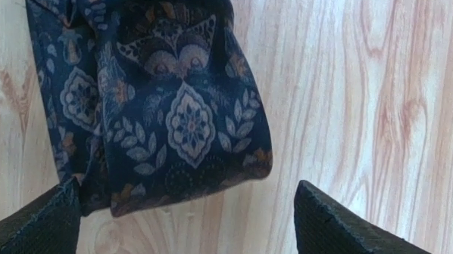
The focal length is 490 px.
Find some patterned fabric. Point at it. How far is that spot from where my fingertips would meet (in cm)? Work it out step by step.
Where the fingertips would meet: pixel (186, 193), depth ≈ 14.9 cm
Patterned fabric: pixel (154, 108), depth ≈ 15.1 cm
Forward = object depth − fingertip depth = 15.1 − 14.9 = 0.2 cm
Right of the fingertips ≈ -1.0 cm
Down from the fingertips ≈ -2.6 cm
Straight-line distance = √(forward² + right² + down²) = √(0.2² + (-1.0)² + (-2.6)²) = 2.8 cm
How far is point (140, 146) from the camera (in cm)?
14.8
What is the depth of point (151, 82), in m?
0.153
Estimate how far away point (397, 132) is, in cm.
18.3
